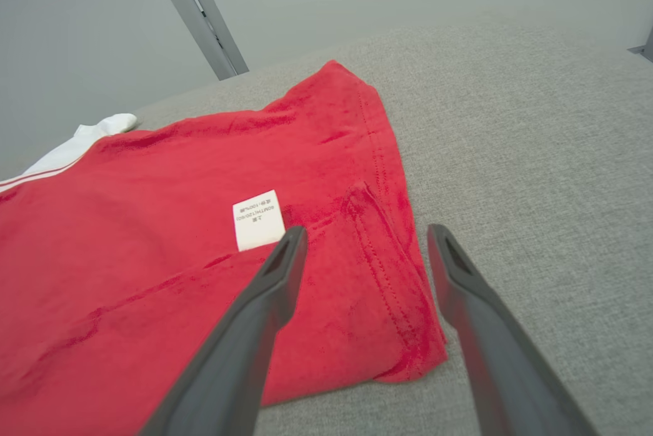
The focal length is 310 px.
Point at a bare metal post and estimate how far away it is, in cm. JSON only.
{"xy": [206, 29], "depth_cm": 61.6}
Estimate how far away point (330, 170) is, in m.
0.21
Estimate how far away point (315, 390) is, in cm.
13.3
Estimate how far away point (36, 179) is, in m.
0.30
